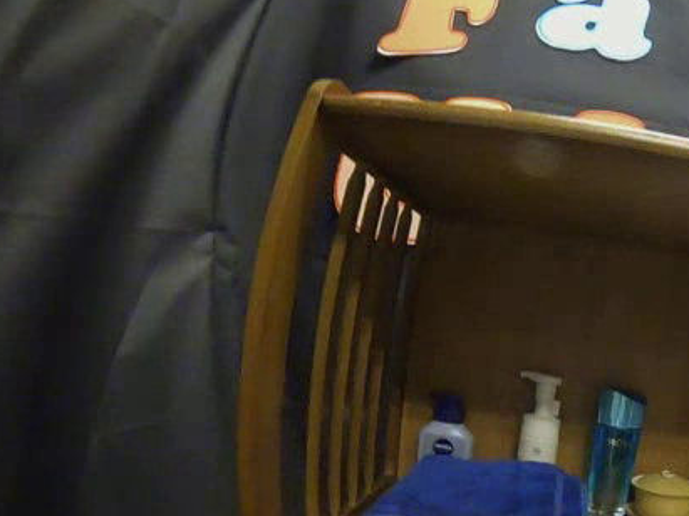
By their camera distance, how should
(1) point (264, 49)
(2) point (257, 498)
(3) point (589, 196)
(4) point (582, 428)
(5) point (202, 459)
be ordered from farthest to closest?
1. (1) point (264, 49)
2. (5) point (202, 459)
3. (4) point (582, 428)
4. (3) point (589, 196)
5. (2) point (257, 498)

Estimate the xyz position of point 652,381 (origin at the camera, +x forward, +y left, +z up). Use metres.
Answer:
(0.571, -0.367, -0.173)

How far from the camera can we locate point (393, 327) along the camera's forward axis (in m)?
0.603

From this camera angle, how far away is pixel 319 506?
1.500 feet

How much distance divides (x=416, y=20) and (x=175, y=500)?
3.903ft

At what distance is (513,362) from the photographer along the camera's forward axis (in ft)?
2.093

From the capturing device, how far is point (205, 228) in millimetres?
1122

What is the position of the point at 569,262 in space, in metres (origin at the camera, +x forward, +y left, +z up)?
(0.635, -0.276, -0.004)

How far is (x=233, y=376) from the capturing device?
3.641ft

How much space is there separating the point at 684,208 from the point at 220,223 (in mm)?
921

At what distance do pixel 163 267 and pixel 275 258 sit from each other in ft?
2.537

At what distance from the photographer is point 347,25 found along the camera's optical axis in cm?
112.0

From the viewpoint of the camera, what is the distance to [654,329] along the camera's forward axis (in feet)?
1.905

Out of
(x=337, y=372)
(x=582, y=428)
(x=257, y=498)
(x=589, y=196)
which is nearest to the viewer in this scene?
(x=257, y=498)

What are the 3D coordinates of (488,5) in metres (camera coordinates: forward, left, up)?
(1.022, -0.230, 0.608)

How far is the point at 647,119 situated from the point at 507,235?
471 mm

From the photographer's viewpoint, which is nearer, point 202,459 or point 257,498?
point 257,498

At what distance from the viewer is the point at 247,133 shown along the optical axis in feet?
3.724

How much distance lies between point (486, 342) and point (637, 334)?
0.622ft

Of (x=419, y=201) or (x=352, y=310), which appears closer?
(x=352, y=310)

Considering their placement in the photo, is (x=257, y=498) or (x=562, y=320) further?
(x=562, y=320)

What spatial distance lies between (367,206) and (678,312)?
406mm

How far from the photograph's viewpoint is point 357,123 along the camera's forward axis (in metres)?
0.387
